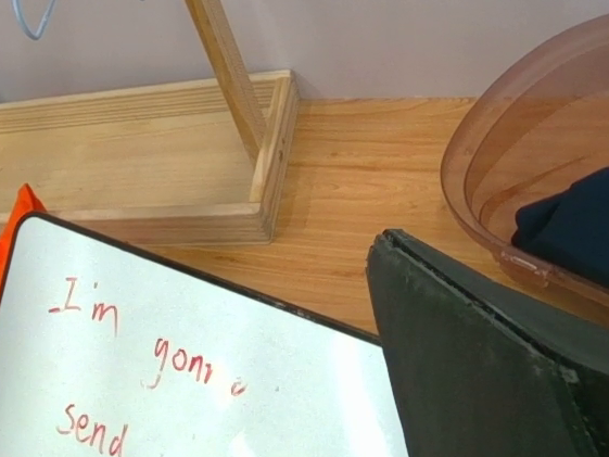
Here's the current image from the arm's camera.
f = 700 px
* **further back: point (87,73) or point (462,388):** point (87,73)
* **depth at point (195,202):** 0.83m
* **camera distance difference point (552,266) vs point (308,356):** 0.09m
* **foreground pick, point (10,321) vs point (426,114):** point (10,321)
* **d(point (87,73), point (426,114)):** 0.48m
